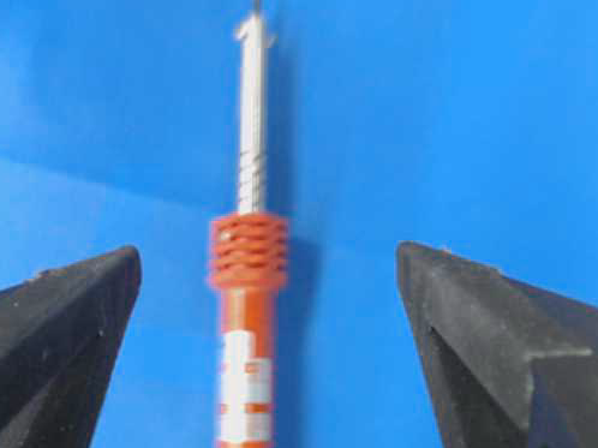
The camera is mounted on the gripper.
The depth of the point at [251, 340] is 238 millimeters.
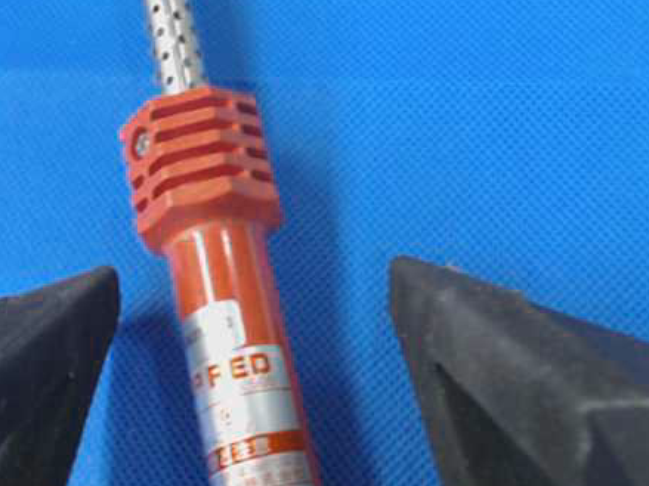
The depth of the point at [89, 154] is 170 millimeters.
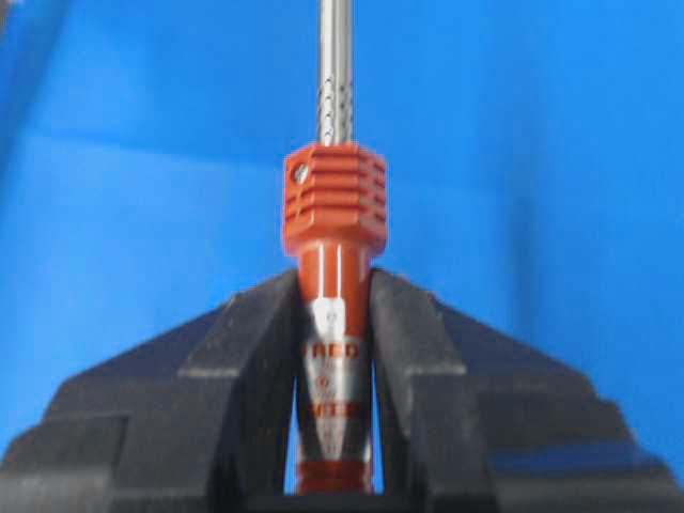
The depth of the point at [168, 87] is 262 millimeters.
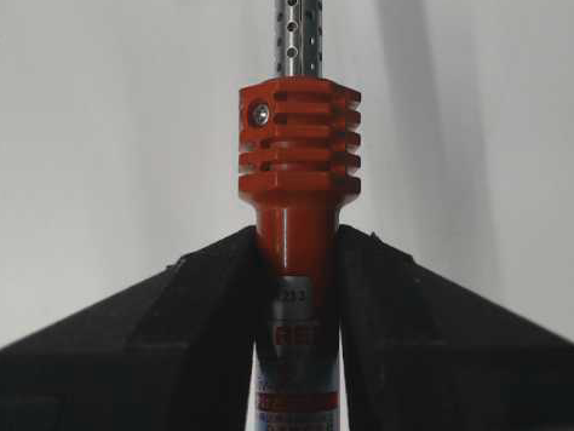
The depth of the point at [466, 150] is 211 millimeters.
